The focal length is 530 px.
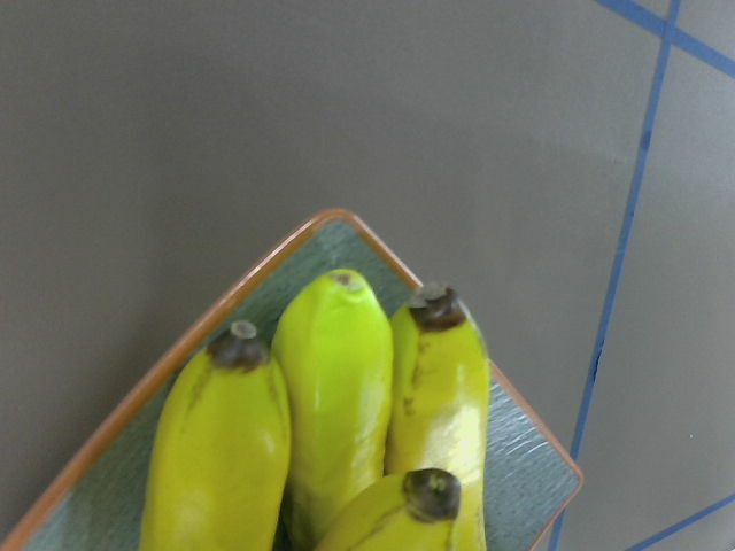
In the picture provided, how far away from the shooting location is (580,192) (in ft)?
1.04

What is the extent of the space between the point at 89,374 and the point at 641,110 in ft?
1.10

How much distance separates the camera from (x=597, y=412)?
1.267 feet

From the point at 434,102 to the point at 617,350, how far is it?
24.1cm

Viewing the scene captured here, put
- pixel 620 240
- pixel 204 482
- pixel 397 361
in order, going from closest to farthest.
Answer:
pixel 204 482 < pixel 397 361 < pixel 620 240

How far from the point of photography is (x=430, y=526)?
0.370 ft

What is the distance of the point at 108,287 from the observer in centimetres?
18.5

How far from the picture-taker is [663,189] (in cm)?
36.6

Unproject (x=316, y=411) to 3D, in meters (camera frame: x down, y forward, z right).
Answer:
(0.032, 0.127, -0.012)

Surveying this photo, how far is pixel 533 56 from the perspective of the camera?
270mm

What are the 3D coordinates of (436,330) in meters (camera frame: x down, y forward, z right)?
(0.014, 0.144, 0.019)

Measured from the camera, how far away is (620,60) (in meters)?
0.31

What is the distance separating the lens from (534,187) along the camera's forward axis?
293mm

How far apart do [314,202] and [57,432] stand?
12.6 cm

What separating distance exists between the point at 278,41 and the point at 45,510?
0.17 metres

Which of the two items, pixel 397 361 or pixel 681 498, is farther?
pixel 681 498

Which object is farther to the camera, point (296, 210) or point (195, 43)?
point (296, 210)

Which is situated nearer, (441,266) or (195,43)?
(195,43)

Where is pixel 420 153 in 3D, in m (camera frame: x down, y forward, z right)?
(-0.057, 0.245, 0.025)

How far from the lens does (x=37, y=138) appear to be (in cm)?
16.3

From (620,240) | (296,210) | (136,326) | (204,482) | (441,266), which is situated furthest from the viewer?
(620,240)

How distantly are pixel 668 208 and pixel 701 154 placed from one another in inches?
1.94

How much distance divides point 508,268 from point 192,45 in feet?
0.64
